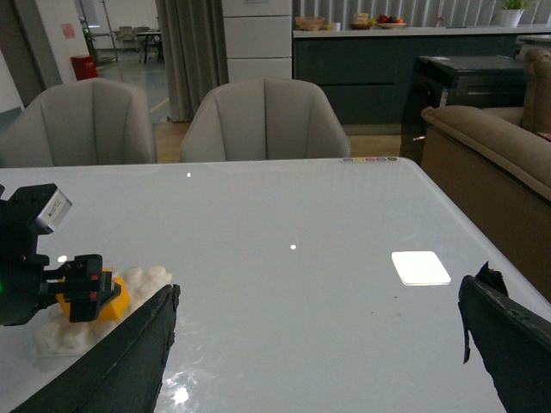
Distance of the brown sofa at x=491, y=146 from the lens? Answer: 44.8 in
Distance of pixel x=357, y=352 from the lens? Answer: 15.2 in
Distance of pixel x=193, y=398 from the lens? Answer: 13.4 in
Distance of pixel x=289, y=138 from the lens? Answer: 37.9 in
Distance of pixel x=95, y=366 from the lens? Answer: 2.7 in
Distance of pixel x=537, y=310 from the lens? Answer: 17.0 in
